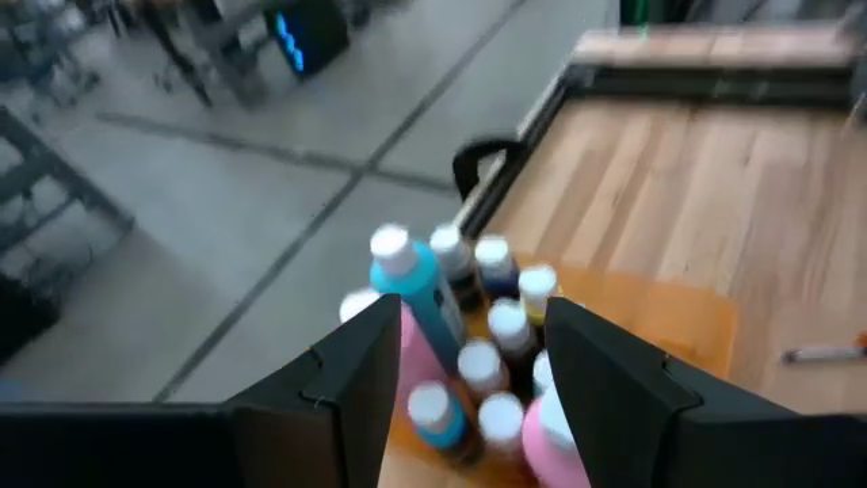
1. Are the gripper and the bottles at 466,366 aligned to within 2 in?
No.
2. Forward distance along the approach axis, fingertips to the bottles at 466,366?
Still 5.7 in.
